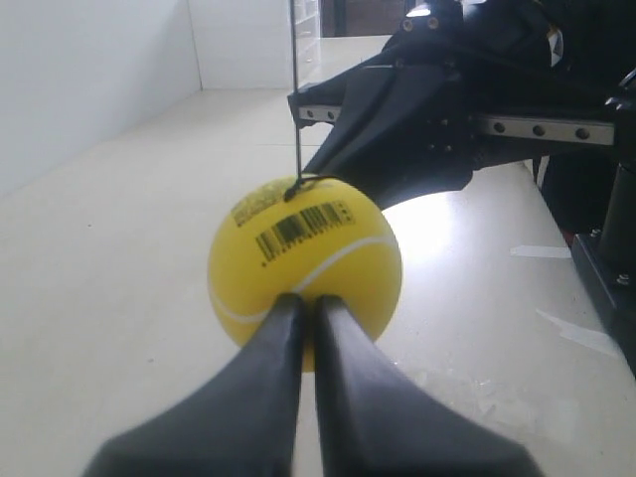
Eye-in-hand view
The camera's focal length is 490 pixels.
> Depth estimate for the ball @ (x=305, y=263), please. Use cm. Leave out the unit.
12.7
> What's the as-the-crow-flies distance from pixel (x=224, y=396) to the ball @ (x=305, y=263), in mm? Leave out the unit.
59
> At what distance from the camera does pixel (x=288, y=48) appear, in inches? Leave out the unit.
44.6
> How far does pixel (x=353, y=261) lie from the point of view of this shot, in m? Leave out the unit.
0.130
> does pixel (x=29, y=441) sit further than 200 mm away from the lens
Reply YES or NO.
YES
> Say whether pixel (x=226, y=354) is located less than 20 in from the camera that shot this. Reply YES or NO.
YES
